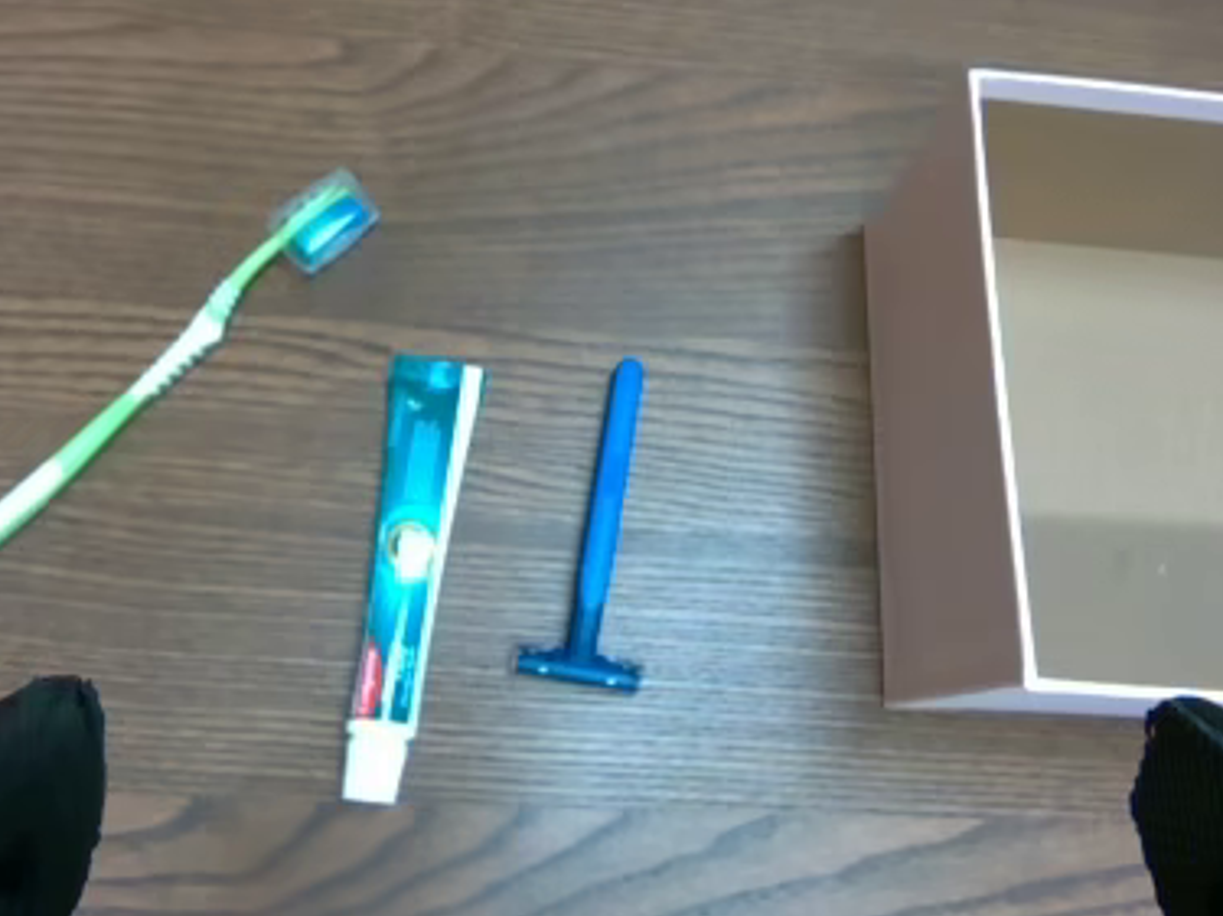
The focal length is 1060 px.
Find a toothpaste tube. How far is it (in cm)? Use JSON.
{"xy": [438, 386], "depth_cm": 37.1}
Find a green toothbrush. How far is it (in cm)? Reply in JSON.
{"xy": [331, 213], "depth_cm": 38.5}
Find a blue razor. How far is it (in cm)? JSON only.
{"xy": [569, 663], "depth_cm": 34.1}
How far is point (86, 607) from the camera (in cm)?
33.8
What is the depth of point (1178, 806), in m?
0.089
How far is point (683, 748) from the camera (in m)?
0.344
